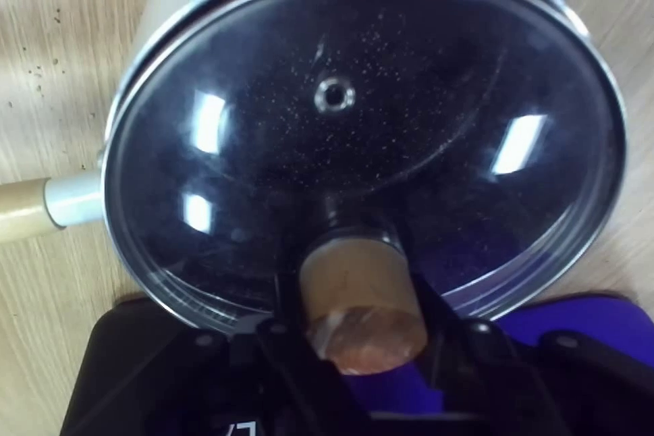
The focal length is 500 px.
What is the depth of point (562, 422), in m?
0.086
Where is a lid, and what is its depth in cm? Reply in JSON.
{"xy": [423, 112], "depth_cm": 14.4}
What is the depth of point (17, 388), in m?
0.545
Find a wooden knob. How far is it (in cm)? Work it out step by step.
Position in the image: (366, 324)
Opposite edges: (340, 239), (377, 372)
Span in the image = sqrt((377 - 340)^2 + (372 - 239)^2) = 138 px
True span: about 4.2 cm
Depth = focal length * true span / span in the image = 500 * 4.2 / 138 = 15.2 cm
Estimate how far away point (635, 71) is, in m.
0.225
